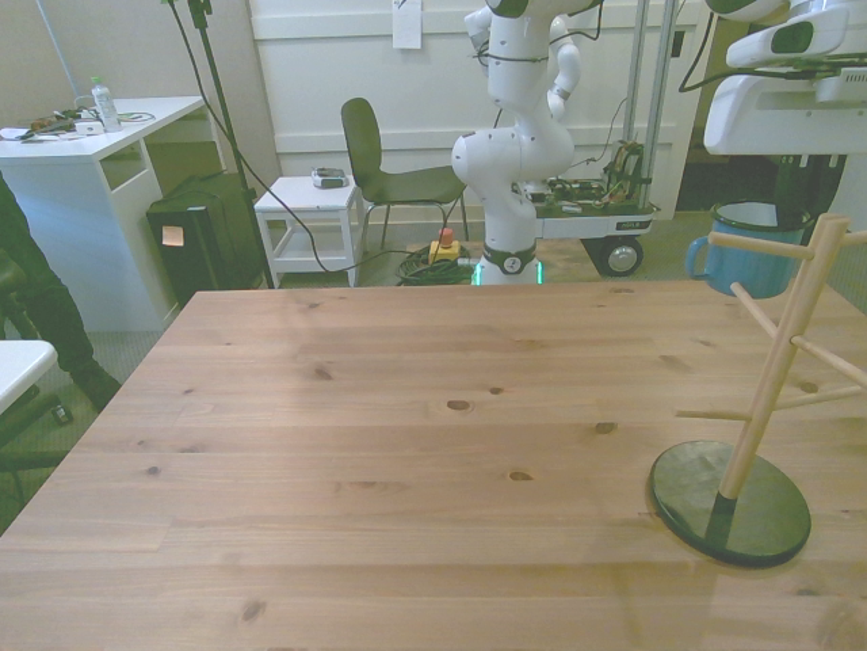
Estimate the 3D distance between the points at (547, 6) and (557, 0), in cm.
1.5
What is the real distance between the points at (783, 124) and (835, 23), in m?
0.081
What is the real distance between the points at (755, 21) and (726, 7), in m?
0.045
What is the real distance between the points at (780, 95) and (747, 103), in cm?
3.1
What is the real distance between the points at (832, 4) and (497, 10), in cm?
49.4
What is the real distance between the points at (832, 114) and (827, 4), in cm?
9.1
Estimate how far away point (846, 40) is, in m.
0.437
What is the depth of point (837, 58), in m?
0.452
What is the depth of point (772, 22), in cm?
54.3
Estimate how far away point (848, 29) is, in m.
0.434
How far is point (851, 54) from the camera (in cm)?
44.0
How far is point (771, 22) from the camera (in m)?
0.543
